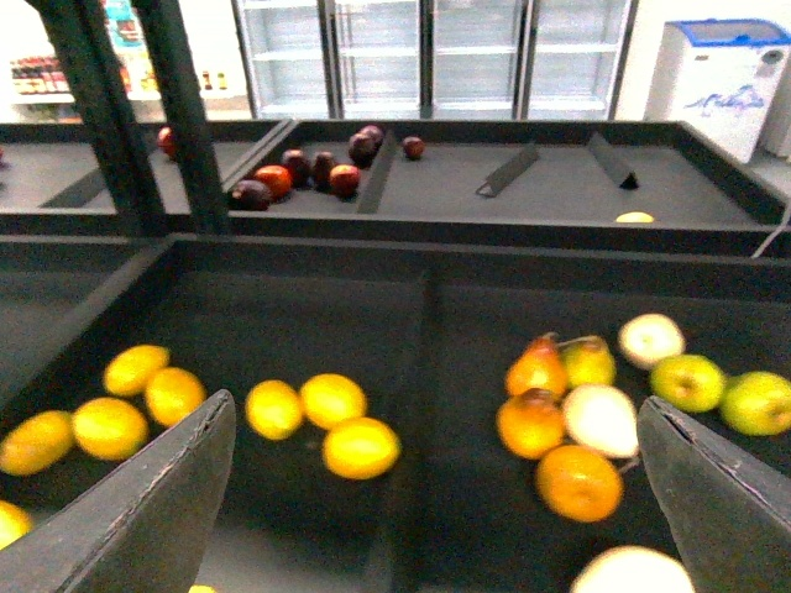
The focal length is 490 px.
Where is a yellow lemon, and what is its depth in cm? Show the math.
Location: (127, 373)
Edge pixels: (111, 393), (155, 346)
Size in pixels = √((155 − 111)² + (393 − 346)²) = 64 px
Real size ≈ 8.5 cm
Distance from the camera = focal length × real size / size in pixels = 490 × 8.5 / 64 = 65.1 cm
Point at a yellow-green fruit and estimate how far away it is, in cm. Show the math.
Location: (588, 361)
Edge pixels: (564, 364), (613, 359)
Size in pixels = √((613 − 564)² + (364 − 359)²) = 49 px
Real size ≈ 6.4 cm
Distance from the camera = focal length × real size / size in pixels = 490 × 6.4 / 49 = 64.0 cm
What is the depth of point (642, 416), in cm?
10.0
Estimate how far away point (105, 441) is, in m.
0.56
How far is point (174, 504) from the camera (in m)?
0.08
